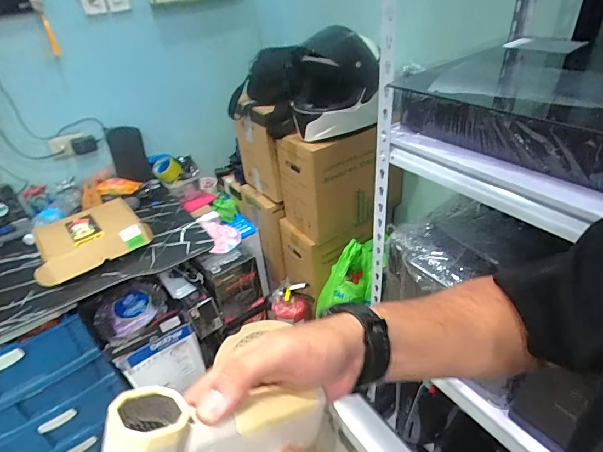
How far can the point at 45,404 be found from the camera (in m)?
1.183

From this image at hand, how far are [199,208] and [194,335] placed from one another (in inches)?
20.30

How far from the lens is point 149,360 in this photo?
1.294m

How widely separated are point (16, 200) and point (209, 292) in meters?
0.750

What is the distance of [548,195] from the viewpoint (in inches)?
19.85

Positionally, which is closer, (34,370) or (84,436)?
(34,370)

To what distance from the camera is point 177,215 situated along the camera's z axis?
133.7cm

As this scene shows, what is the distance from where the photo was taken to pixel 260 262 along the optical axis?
154.8 centimetres

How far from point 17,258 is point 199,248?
580 millimetres

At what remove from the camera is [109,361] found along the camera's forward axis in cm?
122.8

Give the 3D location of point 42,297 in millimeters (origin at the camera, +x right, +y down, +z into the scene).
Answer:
(-718, 197, 1044)

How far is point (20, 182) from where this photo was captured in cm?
131.0

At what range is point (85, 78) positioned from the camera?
156.2cm

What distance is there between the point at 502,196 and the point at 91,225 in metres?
1.126

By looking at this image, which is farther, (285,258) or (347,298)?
(285,258)

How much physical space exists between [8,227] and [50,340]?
483mm

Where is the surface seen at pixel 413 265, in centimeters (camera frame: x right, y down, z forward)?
(20.5, 7.3, 69.4)

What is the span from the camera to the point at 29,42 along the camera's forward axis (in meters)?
1.154

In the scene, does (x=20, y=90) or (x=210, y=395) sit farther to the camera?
(x=20, y=90)

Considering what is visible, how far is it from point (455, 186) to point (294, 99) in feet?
2.315

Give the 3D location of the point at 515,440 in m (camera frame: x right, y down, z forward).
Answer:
(0.414, 0.416, 0.730)

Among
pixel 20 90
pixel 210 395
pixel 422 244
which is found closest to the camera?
pixel 210 395

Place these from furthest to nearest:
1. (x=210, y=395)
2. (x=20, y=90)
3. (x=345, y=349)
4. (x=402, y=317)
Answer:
(x=20, y=90), (x=402, y=317), (x=345, y=349), (x=210, y=395)
